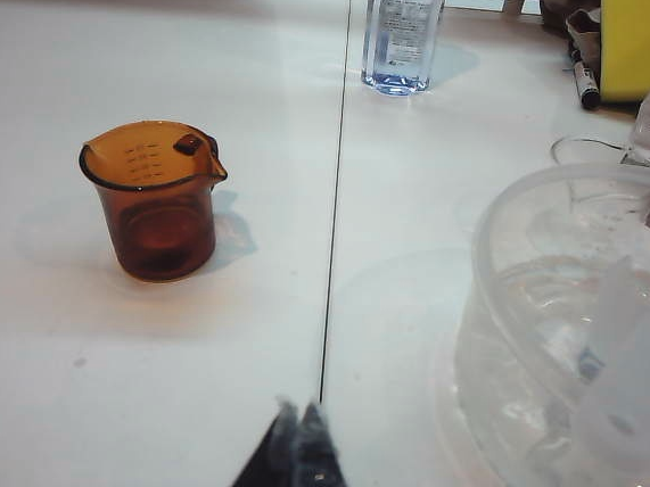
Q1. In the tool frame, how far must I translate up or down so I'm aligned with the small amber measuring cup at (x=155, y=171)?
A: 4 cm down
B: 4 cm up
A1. A

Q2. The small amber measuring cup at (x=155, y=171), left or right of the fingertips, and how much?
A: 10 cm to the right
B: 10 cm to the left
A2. B

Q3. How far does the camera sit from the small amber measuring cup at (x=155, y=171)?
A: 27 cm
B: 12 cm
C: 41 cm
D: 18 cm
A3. A

